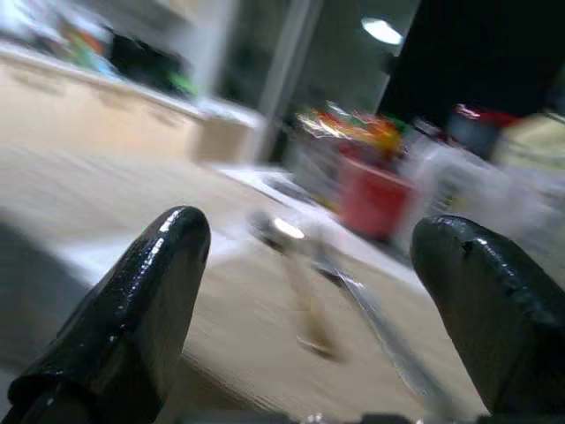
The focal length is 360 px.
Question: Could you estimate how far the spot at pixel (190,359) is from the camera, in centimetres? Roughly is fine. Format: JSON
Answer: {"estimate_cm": 14}

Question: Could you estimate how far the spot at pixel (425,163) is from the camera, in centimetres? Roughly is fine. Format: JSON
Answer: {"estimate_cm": 38}

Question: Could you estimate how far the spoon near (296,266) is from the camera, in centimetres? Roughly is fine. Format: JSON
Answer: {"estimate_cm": 26}

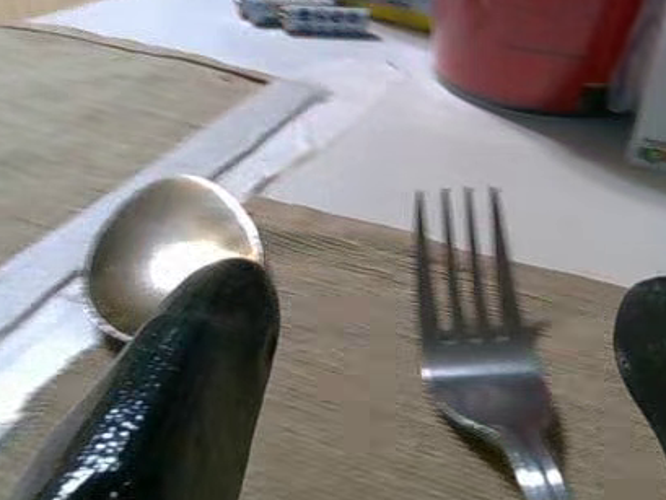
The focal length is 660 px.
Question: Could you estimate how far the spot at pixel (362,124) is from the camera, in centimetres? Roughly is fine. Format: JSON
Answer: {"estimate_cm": 26}

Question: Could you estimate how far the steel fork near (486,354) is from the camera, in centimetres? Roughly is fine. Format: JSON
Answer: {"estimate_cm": 15}

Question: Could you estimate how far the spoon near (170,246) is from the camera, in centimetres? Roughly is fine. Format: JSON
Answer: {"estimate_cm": 18}

